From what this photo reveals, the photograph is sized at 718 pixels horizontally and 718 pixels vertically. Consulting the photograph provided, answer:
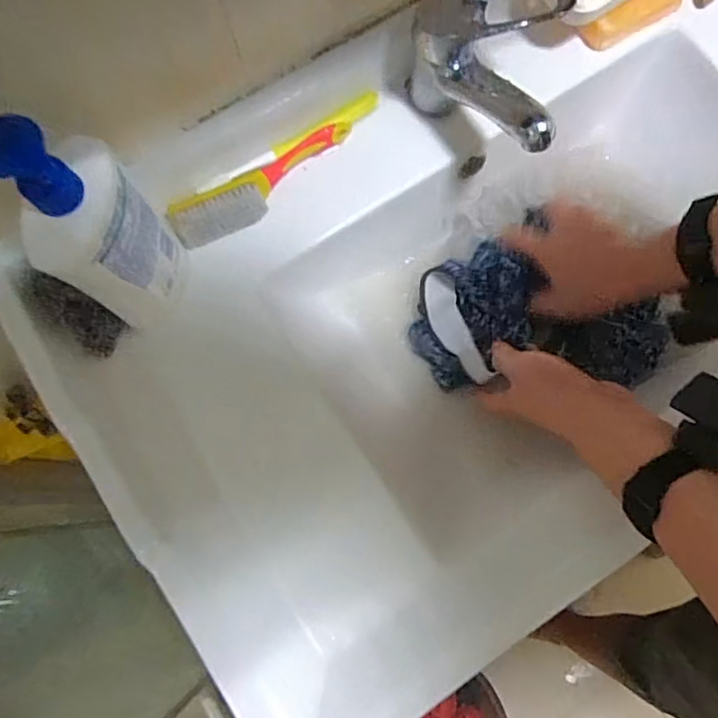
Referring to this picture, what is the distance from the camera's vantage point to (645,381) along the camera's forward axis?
20.84 inches

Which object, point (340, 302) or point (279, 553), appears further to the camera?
point (340, 302)

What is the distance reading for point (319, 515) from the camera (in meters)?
0.47

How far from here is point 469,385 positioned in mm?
572

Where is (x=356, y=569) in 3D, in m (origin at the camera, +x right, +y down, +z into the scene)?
(-0.002, 0.165, 0.455)

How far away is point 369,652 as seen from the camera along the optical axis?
16.58 inches

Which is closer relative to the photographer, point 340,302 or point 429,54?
point 429,54

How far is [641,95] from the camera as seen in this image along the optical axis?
564 mm

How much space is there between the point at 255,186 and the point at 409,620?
36.7 centimetres

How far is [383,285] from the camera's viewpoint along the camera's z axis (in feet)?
1.99

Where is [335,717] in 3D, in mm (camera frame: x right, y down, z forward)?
(-16, 249, 403)

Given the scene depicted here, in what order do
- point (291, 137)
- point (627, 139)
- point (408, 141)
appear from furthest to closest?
point (408, 141) → point (627, 139) → point (291, 137)

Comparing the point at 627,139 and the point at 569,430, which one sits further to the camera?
the point at 627,139

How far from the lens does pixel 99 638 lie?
112.9cm

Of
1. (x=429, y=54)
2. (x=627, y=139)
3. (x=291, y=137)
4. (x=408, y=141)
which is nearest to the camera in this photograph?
(x=429, y=54)

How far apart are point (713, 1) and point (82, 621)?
1324 mm

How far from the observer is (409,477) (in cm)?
50.4

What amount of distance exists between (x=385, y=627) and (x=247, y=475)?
0.16 m

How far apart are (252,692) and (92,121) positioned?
421 mm

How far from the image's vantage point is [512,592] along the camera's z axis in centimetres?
44.6

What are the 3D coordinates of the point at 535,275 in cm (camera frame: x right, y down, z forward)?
(17.9, -8.5, 57.8)

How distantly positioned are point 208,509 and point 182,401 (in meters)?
0.09

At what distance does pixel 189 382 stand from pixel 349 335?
160mm
